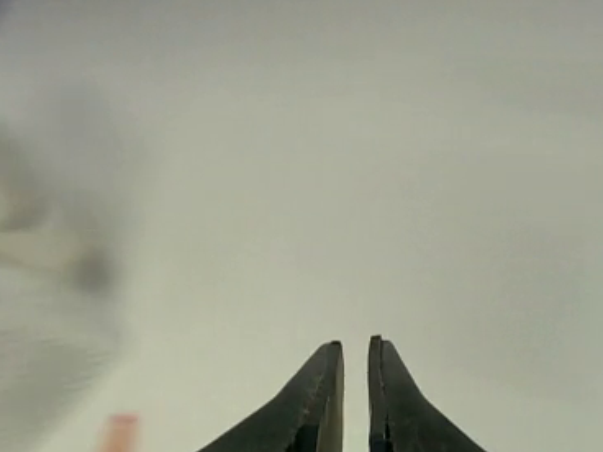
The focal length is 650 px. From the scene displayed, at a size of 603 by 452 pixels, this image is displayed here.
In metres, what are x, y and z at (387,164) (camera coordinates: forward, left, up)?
(0.388, -0.052, 0.036)

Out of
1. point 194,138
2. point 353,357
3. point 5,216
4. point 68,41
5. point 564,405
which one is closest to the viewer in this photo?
point 564,405

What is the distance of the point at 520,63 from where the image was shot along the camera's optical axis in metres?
0.369

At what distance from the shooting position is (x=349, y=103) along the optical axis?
1.387 ft

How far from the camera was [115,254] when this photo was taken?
48.0 cm

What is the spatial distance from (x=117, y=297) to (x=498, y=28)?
1.002ft

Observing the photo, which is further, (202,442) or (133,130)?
(133,130)

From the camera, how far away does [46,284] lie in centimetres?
38.8

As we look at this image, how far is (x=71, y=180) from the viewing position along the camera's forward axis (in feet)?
1.772

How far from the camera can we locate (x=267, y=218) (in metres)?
0.420

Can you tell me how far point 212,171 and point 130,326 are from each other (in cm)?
11.9

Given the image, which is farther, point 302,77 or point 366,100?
point 302,77

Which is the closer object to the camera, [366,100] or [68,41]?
[366,100]

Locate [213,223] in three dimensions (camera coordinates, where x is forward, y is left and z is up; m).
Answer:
(0.443, 0.057, 0.001)

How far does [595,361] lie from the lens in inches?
11.16

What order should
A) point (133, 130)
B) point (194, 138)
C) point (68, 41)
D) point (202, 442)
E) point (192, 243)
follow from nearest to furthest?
point (202, 442), point (192, 243), point (194, 138), point (133, 130), point (68, 41)

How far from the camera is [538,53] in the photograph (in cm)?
36.5

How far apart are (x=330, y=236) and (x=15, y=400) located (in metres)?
0.215

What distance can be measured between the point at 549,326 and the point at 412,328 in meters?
0.072

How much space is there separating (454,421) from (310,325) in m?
0.281

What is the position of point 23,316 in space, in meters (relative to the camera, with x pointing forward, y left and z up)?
(0.372, 0.152, -0.051)

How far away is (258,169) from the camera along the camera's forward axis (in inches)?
17.38

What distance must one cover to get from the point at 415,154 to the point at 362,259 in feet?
0.229
